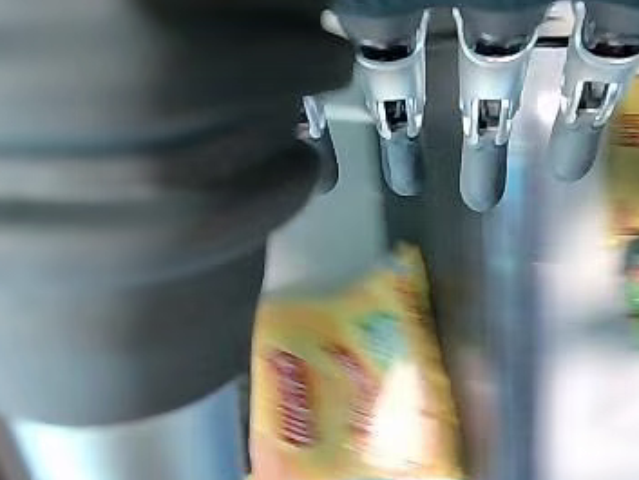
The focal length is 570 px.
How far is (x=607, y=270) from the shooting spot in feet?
2.07

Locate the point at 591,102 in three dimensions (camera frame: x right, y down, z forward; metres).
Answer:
(0.068, -0.035, 0.143)

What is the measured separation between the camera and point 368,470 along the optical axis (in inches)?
18.67

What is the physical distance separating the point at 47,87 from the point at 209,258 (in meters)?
0.02

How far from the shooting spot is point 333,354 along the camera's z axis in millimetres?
500

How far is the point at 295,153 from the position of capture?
0.07 m

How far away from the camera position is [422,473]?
0.47m

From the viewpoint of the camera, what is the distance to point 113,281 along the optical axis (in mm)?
54

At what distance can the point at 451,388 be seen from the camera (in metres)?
0.46

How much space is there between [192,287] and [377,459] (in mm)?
458

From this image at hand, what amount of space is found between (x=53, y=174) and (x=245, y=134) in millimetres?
17

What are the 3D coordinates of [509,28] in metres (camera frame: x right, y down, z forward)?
(0.038, -0.042, 0.118)

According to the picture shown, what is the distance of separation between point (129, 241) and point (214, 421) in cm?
2.4

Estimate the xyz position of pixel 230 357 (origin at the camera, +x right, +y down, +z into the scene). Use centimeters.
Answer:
(-1.0, 1.3, 6.6)

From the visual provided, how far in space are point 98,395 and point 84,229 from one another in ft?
0.06

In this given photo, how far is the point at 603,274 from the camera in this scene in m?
0.63

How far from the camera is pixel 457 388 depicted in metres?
0.46

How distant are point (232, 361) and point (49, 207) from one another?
0.080ft
